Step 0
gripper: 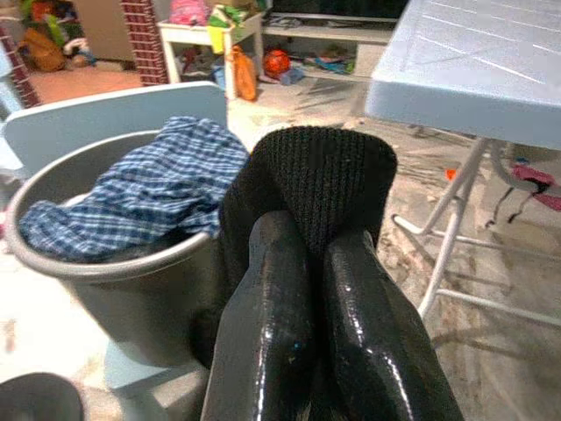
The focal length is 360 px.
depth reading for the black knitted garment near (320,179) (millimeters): 81
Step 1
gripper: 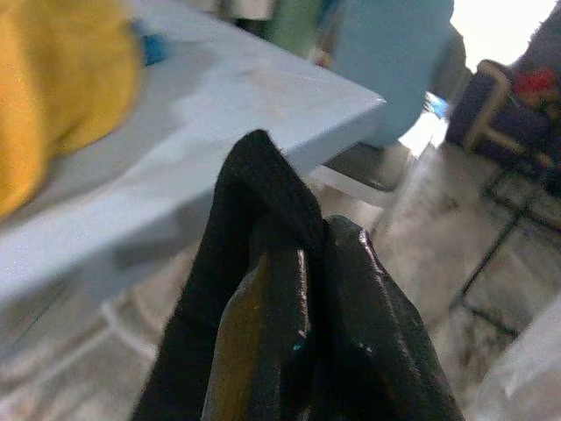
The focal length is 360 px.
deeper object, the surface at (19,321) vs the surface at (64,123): surface at (64,123)
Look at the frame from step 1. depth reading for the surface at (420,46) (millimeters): 928
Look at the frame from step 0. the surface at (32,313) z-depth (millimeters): 994
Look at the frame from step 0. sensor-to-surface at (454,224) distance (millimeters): 860
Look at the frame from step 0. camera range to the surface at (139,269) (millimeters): 356
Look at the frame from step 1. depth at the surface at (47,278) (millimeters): 158
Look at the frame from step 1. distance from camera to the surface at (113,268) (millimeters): 184
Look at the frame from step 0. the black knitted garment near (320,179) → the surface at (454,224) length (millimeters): 884
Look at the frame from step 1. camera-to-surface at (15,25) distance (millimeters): 175
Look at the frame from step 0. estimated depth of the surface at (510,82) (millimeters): 326
